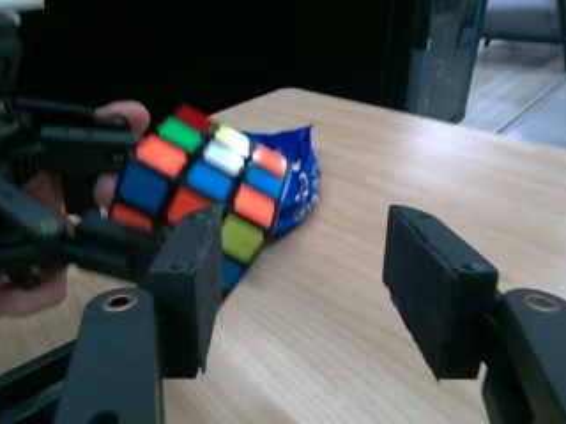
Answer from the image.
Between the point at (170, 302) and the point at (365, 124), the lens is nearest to the point at (170, 302).
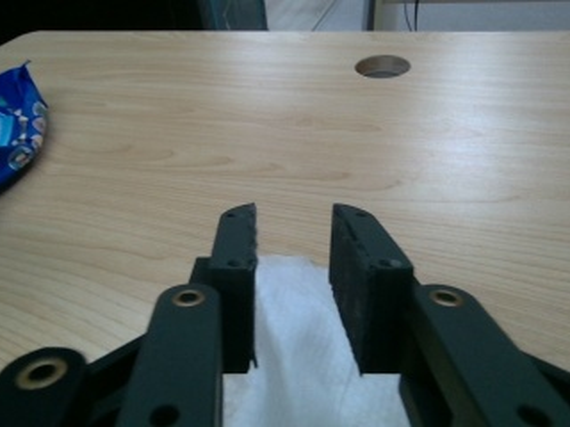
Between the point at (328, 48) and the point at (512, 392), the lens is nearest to the point at (512, 392).
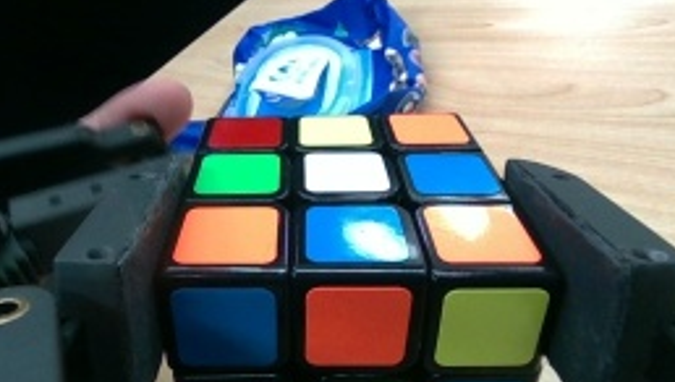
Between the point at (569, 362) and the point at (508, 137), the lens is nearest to the point at (569, 362).
